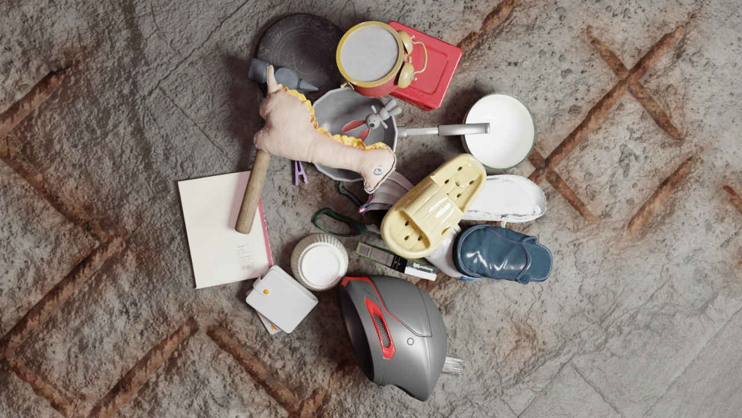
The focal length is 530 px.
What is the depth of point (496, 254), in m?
1.00
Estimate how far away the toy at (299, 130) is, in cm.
95.0
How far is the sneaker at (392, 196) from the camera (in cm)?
102.0
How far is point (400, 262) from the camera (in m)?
0.99
